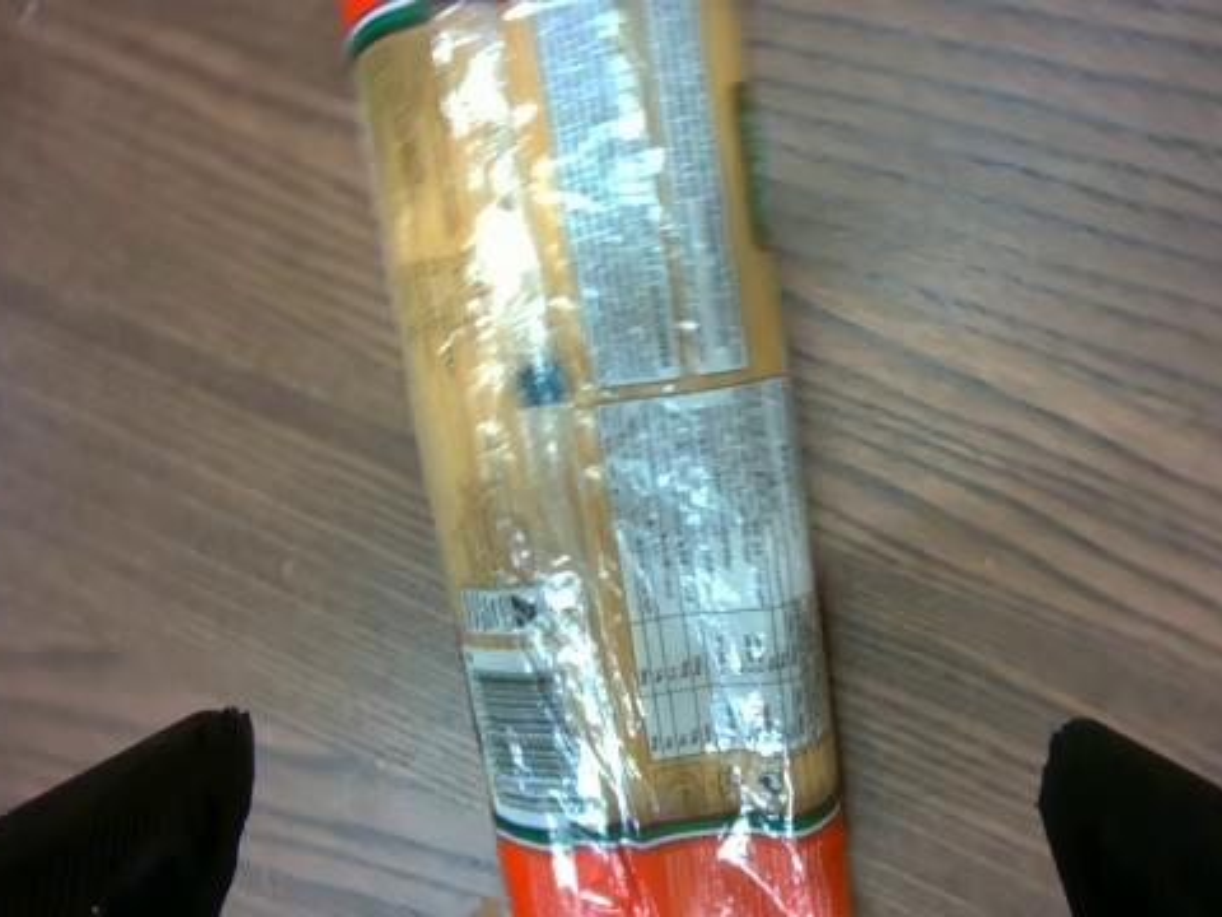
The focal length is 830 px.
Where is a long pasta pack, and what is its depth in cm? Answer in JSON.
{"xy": [584, 278], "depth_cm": 16.6}
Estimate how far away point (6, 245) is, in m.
0.215
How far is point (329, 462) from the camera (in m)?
0.212
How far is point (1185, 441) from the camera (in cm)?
18.5
